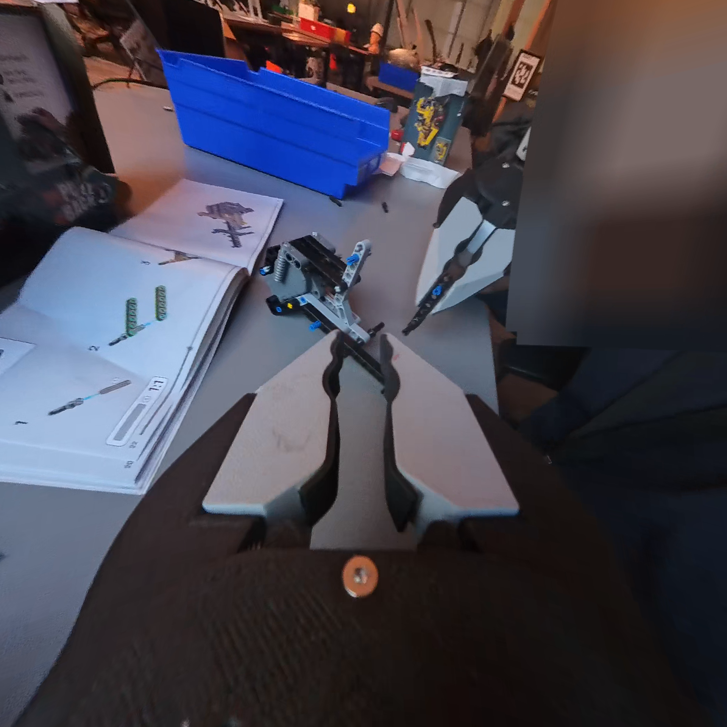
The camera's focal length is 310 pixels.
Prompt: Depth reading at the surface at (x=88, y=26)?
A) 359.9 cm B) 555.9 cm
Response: A

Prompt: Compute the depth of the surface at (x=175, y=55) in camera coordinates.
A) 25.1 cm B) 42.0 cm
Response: B

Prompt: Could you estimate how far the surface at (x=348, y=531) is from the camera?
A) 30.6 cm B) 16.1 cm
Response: B

